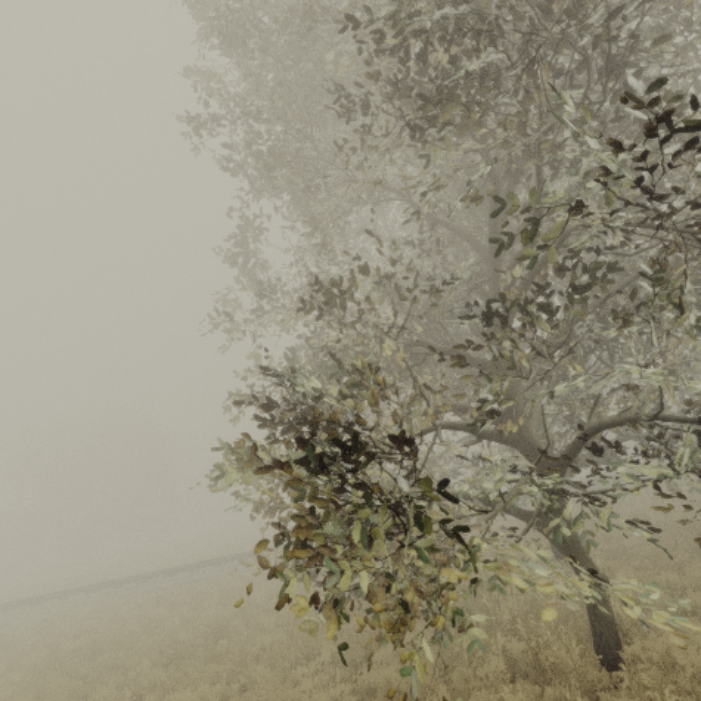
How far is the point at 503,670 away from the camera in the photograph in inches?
299

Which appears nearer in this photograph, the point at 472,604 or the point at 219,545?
the point at 472,604

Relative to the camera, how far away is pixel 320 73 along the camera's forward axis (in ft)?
33.0

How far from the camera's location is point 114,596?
2168 cm

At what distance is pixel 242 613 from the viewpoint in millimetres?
14315

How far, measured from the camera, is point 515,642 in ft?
26.7

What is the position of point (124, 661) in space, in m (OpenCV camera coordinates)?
(-5.84, 8.01, 12.54)

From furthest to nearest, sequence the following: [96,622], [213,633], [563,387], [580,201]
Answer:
[96,622], [213,633], [563,387], [580,201]

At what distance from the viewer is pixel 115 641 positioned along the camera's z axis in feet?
43.9

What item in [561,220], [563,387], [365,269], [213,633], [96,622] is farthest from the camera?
[96,622]

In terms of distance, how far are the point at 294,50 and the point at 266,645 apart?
524 inches

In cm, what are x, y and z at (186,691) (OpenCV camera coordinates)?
(-294, 610, 874)

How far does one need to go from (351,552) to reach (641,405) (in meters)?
7.02

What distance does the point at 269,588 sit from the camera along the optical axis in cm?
1717

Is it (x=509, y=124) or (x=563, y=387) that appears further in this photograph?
(x=563, y=387)

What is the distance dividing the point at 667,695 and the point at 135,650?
1268cm

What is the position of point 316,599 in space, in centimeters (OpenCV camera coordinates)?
(-30, 222, 431)

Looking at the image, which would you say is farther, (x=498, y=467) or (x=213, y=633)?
(x=213, y=633)

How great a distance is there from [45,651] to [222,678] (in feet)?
23.5

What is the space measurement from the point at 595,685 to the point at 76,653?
13.6m

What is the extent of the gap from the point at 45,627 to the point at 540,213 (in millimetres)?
20979
